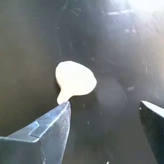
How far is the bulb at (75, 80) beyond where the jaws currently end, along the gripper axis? Still 40 millimetres.
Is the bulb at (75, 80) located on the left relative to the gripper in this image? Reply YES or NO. YES.
